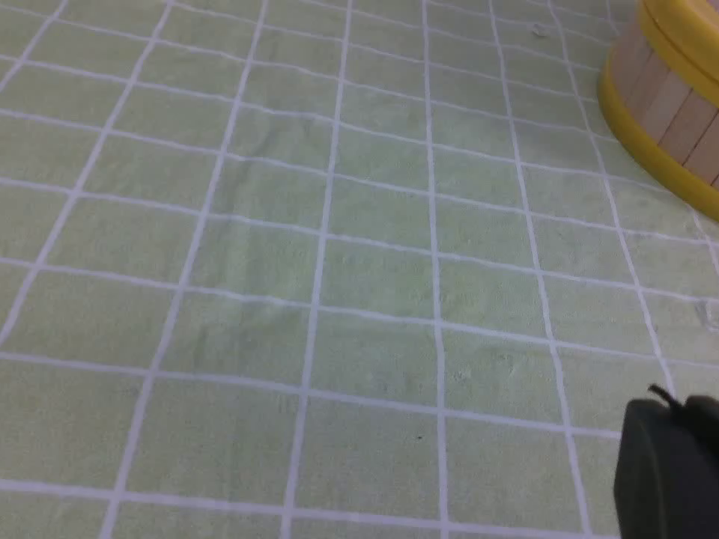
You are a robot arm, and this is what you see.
**Question:** Which is farther out, the surface at (119,313) or the surface at (368,99)?
**Answer:** The surface at (368,99) is further.

**Question:** In this picture, how far from the camera is the surface at (538,444)?
**Answer:** About 9.1 inches.

**Question:** Report the depth value at the surface at (587,486).
**Answer:** It's roughly 8.8 inches from the lens.

**Question:** What's the camera's distance to the surface at (684,33)?
**Answer:** I'd say 12.9 inches.

**Question:** What's the z-distance of the surface at (702,187) from the camera?
**Answer:** That's 13.5 inches.

